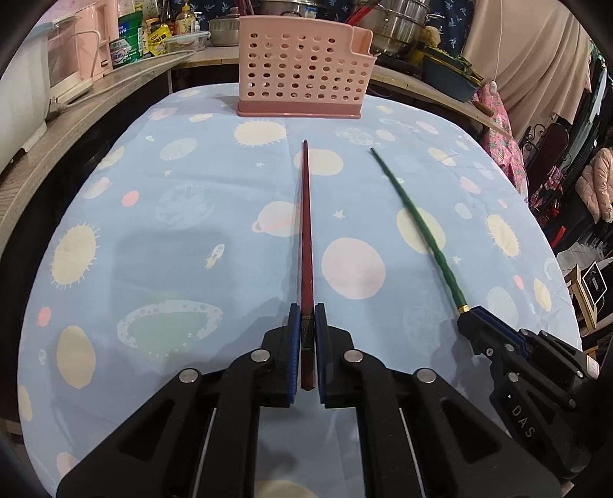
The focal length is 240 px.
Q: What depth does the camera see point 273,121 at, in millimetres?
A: I'd estimate 268 millimetres.
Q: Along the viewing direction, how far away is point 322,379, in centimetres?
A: Estimated at 7.1 centimetres.
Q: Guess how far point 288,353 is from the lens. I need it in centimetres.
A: Its depth is about 8.0 centimetres.
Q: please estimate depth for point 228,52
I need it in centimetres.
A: Somewhere near 45.3 centimetres.
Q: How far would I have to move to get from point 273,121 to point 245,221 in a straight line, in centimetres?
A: My estimate is 17.2 centimetres.
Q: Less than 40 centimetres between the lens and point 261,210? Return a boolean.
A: true
